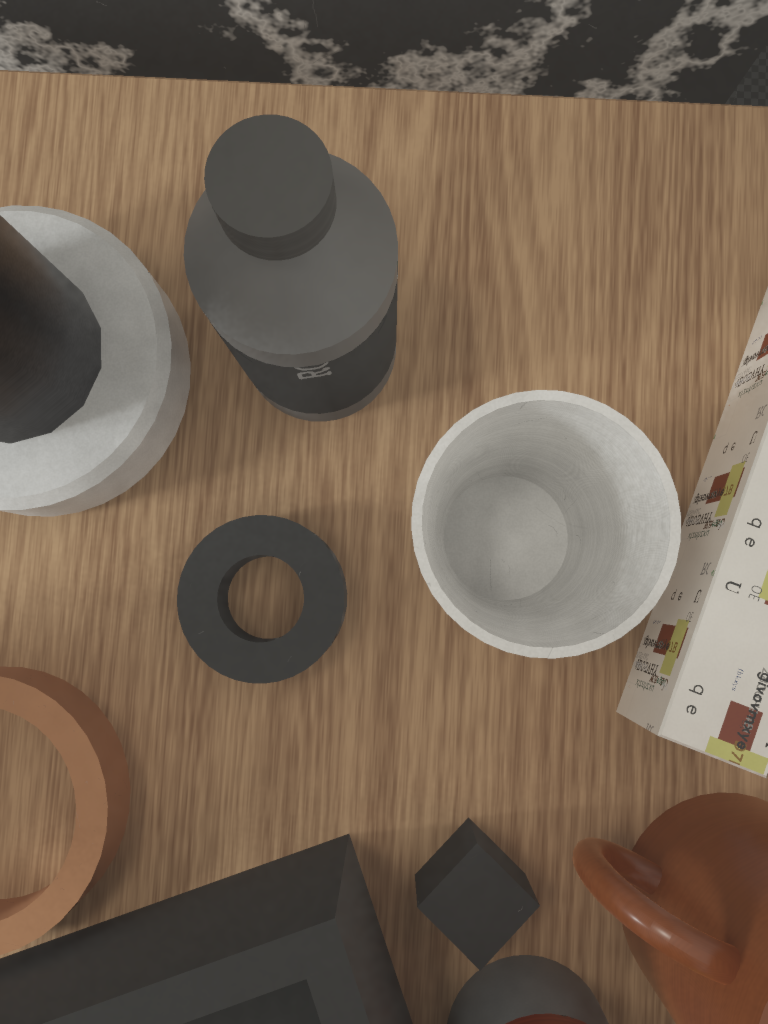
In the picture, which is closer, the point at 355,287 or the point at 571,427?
the point at 355,287

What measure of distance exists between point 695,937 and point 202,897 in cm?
16.9

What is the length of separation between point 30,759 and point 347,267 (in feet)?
0.737

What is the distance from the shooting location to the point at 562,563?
300mm

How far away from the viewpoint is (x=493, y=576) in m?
0.300

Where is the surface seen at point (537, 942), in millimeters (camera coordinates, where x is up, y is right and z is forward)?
(-162, 58, 292)

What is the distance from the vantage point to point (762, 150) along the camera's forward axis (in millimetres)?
319

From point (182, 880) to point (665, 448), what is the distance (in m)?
0.250

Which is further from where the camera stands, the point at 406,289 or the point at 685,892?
the point at 406,289

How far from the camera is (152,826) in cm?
29.7

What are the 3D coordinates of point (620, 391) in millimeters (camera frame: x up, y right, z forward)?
(48, 94, 310)

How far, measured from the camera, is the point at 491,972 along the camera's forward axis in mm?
285

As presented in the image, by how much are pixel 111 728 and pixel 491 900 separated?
0.153 m

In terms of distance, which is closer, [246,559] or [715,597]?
[715,597]

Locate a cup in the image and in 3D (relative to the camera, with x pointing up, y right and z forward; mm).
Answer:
(546, 524), at (-5, 63, 302)

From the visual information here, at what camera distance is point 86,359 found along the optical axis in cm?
26.5

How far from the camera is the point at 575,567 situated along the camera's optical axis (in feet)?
0.937

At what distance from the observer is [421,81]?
1.785ft
